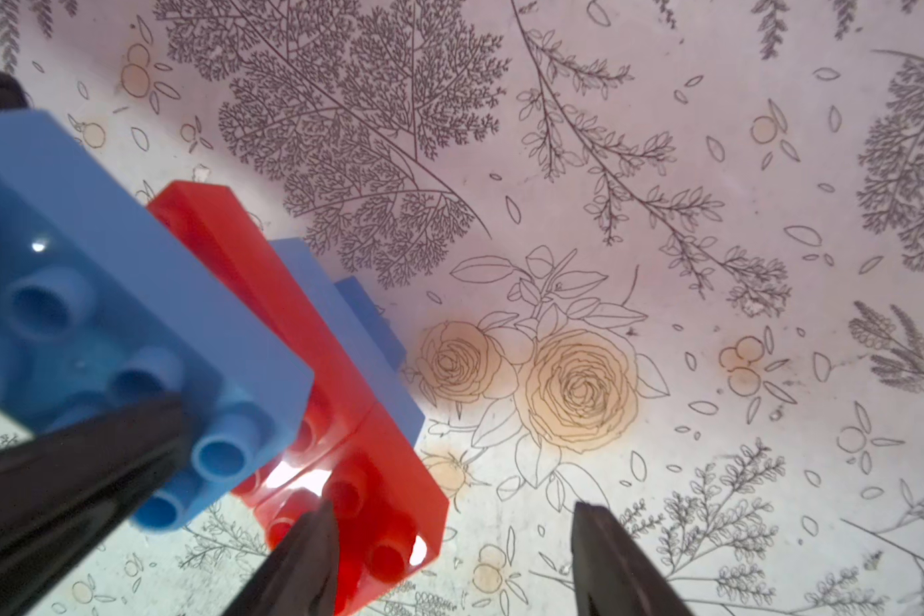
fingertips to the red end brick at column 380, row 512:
21 millimeters.
